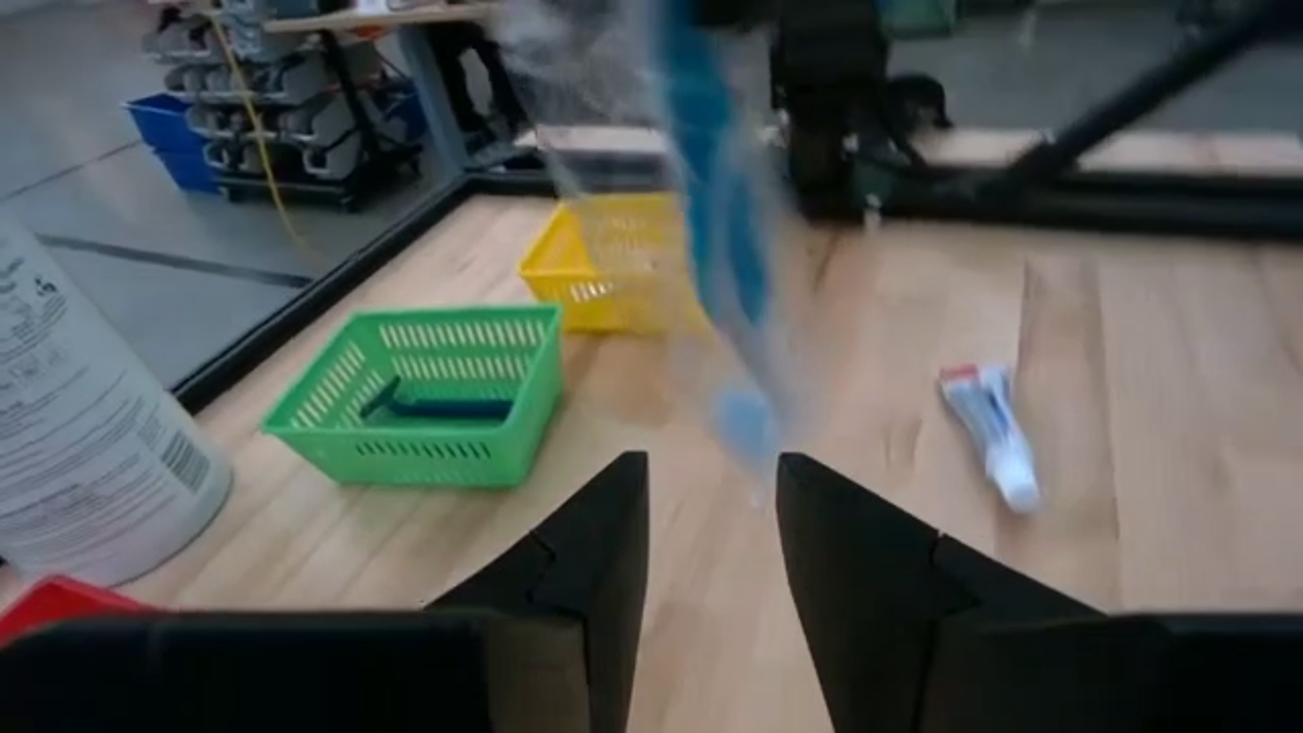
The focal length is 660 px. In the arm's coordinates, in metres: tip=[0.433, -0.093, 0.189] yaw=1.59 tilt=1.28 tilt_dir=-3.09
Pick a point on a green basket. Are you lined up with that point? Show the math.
Green basket: at (463, 353)
Going straight down, the gripper lands: below the image
Offset right in the image ≈ -0.155 m
Offset up in the image ≈ 0.279 m
Image right, in the arm's axes = (cos(yaw), sin(yaw)) = (cos(1.59), sin(1.59)) = (-0.019, 1.000)
Image up, in the arm's axes = (-sin(yaw), cos(yaw)) = (-1.000, -0.019)
Move = offset right · image right + offset up · image up = -0.155 · (-0.019, 1.000) + 0.279 · (-1.000, -0.019) = (-0.276, -0.160) m
New position = tip + move = (0.433, -0.093) + (-0.276, -0.160) = (0.157, -0.253) m
Length of the move = √((-0.276)² + (-0.160)²) = 0.319 m
Lined up (within 0.02 m)? 0.319 ≥ 0.02, so no
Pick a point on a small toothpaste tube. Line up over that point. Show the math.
Small toothpaste tube: at (974, 385)
Going straight down, the gripper lands: below the image
Offset right in the image ≈ 0.149 m
Offset up in the image ≈ 0.210 m
Image right, in the arm's axes = (cos(yaw), sin(yaw)) = (cos(1.59), sin(1.59)) = (-0.019, 1.000)
Image up, in the arm's axes = (-sin(yaw), cos(yaw)) = (-1.000, -0.019)
Move = offset right · image right + offset up · image up = 0.149 · (-0.019, 1.000) + 0.210 · (-1.000, -0.019) = (-0.213, 0.145) m
New position = tip + move = (0.433, -0.093) + (-0.213, 0.145) = (0.220, 0.052) m
Length of the move = √((-0.213)² + 0.145²) = 0.258 m
Lined up to begin with (within 0.02 m)? 0.258 ≥ 0.02, so no
